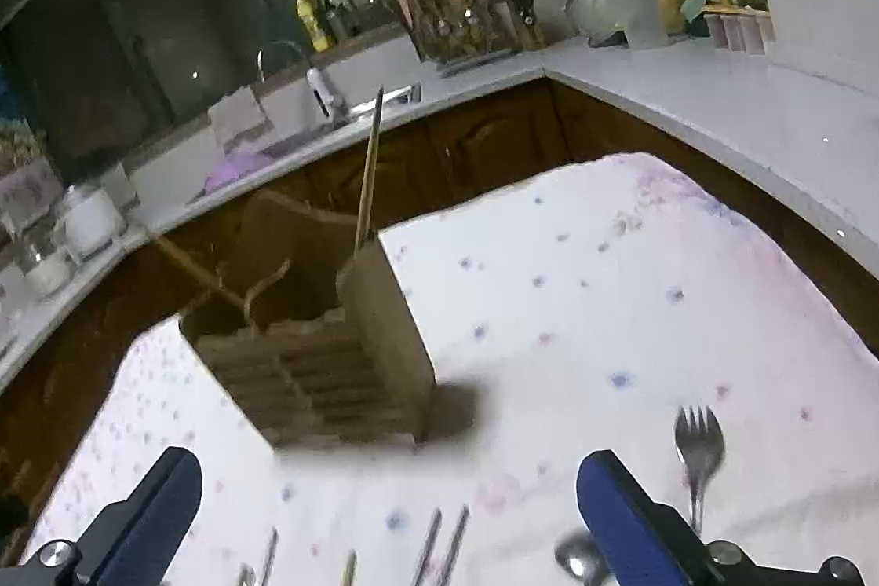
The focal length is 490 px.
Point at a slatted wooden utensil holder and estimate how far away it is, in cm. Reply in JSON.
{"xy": [321, 356], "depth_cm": 30.6}
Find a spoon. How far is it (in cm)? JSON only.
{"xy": [578, 554], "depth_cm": 21.6}
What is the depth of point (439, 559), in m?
0.251
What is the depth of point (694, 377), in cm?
26.8
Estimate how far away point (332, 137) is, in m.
1.270
